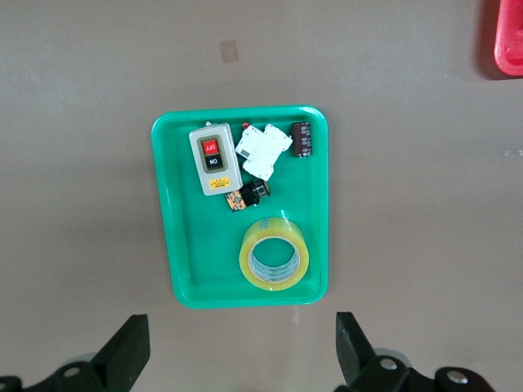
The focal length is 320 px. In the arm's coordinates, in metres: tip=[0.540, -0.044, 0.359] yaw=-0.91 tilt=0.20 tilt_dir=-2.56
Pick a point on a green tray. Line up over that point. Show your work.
Green tray: at (207, 278)
Going straight down, the gripper lands at: (260, 177)
Offset right in the image: about -0.099 m
Offset up in the image: about -0.189 m
Image right, in the arm's axes = (cos(yaw), sin(yaw)) = (cos(-0.91), sin(-0.91)) = (0.614, -0.790)
Image up, in the arm's axes = (-sin(yaw), cos(yaw)) = (0.790, 0.614)
Move = offset right * image right + offset up * image up = -0.099 * (0.614, -0.790) + (-0.189) * (0.790, 0.614) = (-0.210, -0.038) m
Target = tip + move = (0.540, -0.044) + (-0.210, -0.038) = (0.330, -0.082) m
Length of the move = sqrt((-0.210)^2 + (-0.038)^2) = 0.213 m
Lined up before moving (within 0.02 m)? 0.213 >= 0.02, so no
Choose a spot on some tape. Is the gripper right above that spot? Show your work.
Tape: at (282, 277)
Going straight down, the gripper lands at: (260, 177)
Offset right in the image: about 0.032 m
Offset up in the image: about -0.168 m
Image right, in the arm's axes = (cos(yaw), sin(yaw)) = (cos(-0.91), sin(-0.91)) = (0.614, -0.790)
Image up, in the arm's axes = (-sin(yaw), cos(yaw)) = (0.790, 0.614)
Move = offset right * image right + offset up * image up = 0.032 * (0.614, -0.790) + (-0.168) * (0.790, 0.614) = (-0.113, -0.128) m
Target = tip + move = (0.540, -0.044) + (-0.113, -0.128) = (0.427, -0.172) m
Length of the move = sqrt((-0.113)^2 + (-0.128)^2) = 0.171 m
Lined up (within 0.02 m)? 0.171 >= 0.02, so no
